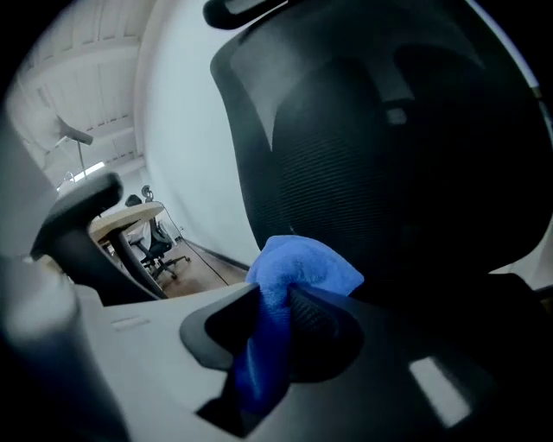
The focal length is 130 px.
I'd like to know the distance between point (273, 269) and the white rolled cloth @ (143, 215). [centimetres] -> I don't see any white rolled cloth in this image.
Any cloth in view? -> Yes
